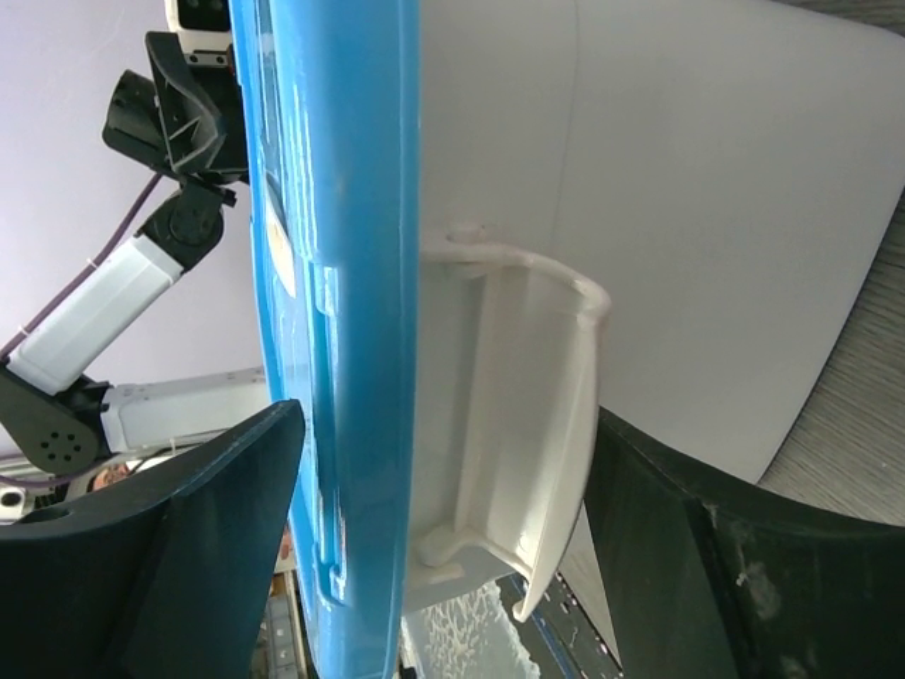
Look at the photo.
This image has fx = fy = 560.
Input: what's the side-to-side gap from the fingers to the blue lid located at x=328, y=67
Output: Estimate: 0.6 inches left.
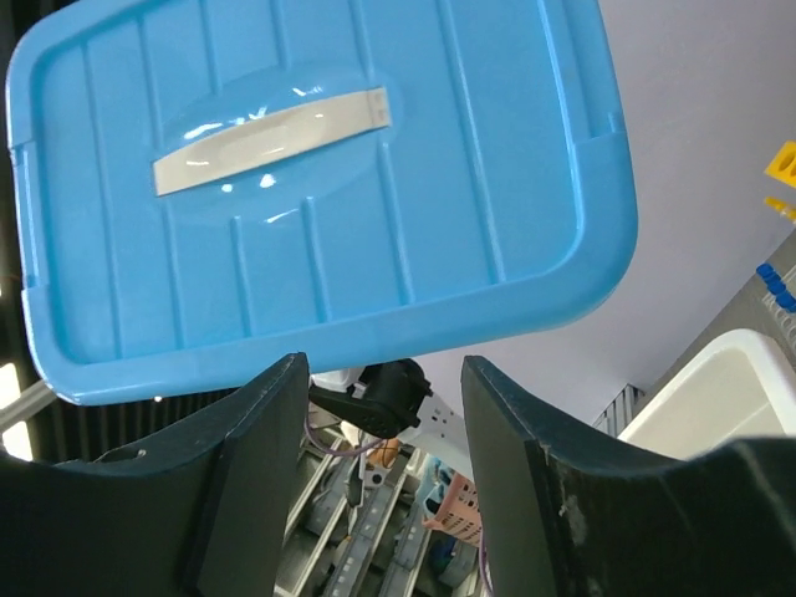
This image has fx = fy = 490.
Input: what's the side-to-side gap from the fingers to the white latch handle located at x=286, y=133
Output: Estimate: 1.9 inches left.
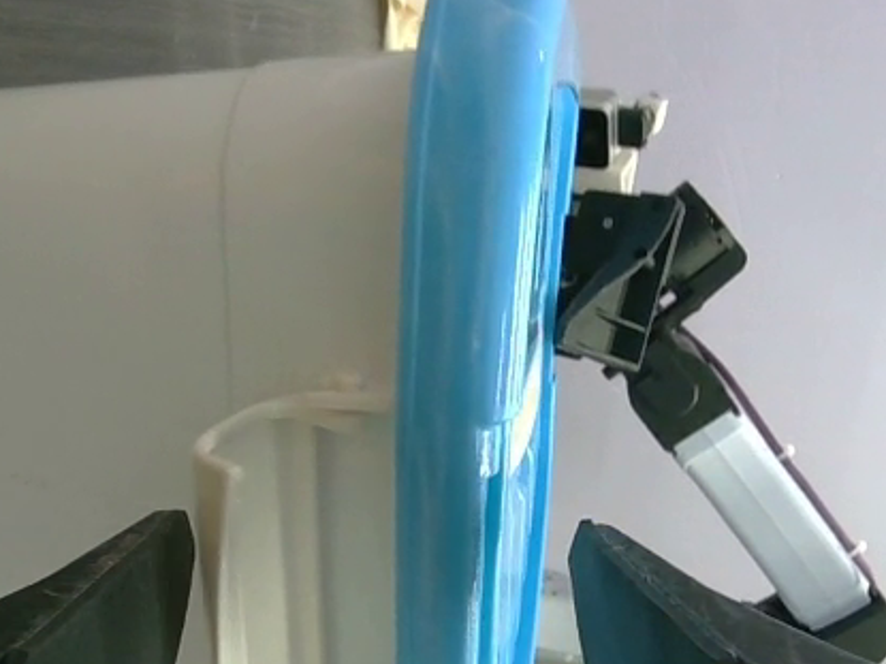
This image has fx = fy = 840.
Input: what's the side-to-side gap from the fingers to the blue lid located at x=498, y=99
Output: Estimate: 0.7 inches right.
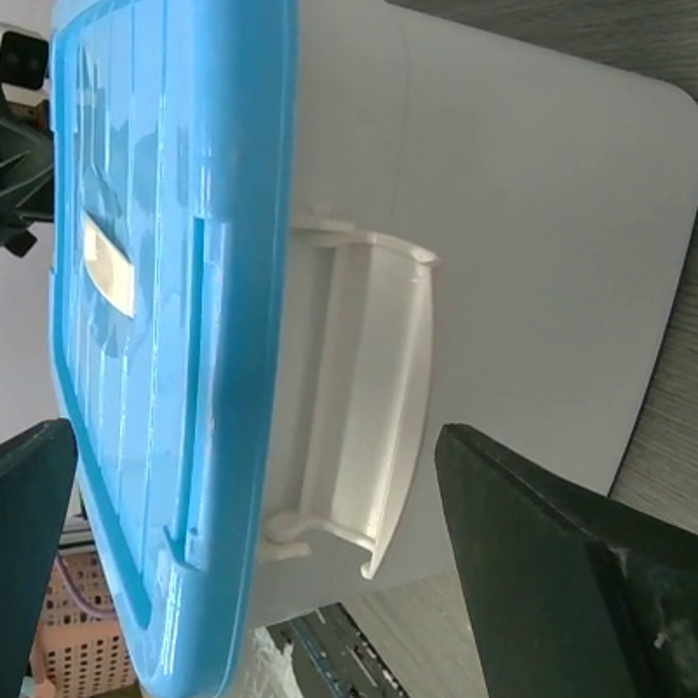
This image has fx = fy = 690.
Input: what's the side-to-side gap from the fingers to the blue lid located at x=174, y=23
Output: Estimate: 0.7 inches left.
